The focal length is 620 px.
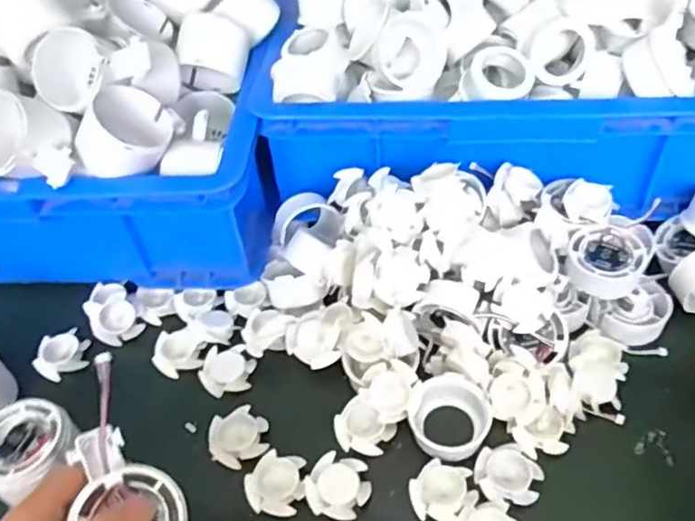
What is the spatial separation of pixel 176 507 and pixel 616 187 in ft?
1.343

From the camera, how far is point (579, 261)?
1.502ft

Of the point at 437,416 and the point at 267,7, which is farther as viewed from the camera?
the point at 267,7

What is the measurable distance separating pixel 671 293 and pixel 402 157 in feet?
0.754

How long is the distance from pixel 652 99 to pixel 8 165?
460 millimetres

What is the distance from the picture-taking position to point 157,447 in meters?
0.470

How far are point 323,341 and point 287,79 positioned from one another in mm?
204

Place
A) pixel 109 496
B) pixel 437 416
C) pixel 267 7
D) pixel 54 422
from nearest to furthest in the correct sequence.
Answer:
1. pixel 109 496
2. pixel 54 422
3. pixel 437 416
4. pixel 267 7

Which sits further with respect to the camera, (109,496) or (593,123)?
(593,123)

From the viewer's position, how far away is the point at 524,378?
413mm

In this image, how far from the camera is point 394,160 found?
19.49 inches

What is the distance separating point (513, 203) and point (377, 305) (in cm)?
13.4

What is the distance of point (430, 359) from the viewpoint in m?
0.451

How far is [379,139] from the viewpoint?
486 mm

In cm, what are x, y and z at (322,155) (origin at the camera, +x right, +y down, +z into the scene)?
(-2.0, -8.5, 49.9)

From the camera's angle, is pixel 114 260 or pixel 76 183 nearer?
pixel 76 183

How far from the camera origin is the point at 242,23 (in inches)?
20.81

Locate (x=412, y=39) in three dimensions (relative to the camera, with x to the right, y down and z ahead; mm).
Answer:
(51, -175, 487)

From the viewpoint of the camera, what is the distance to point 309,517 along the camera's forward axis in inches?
15.47

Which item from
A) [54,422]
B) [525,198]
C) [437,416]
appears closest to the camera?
[54,422]

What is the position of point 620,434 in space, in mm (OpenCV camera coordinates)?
(184, 117, 414)

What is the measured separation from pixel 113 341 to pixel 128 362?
0.020 meters

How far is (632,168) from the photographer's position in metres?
0.492
